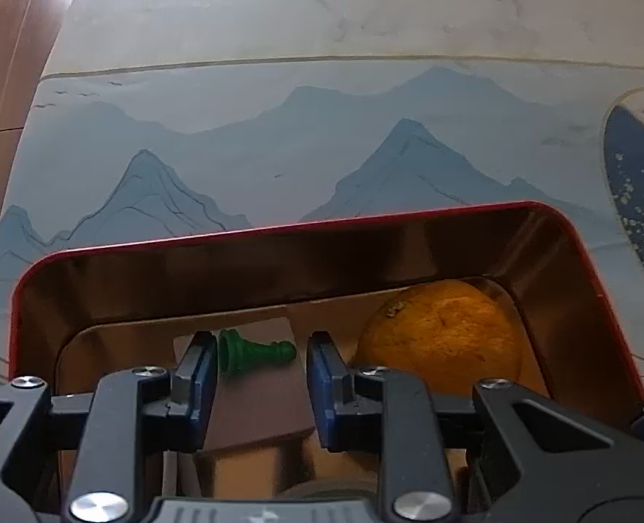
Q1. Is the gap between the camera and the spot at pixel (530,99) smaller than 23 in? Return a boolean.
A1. True

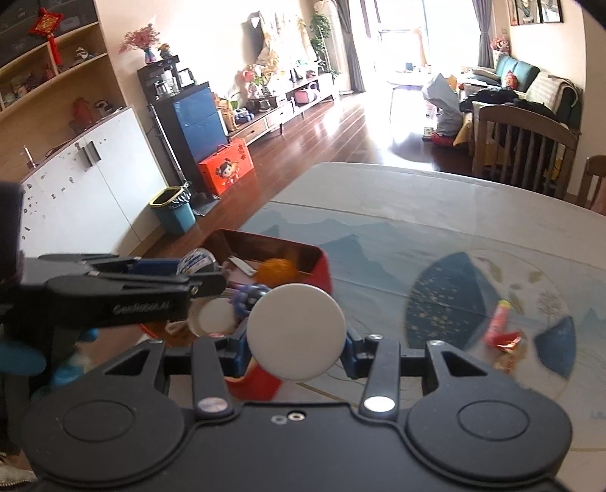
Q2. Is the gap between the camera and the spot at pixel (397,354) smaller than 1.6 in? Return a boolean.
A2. False

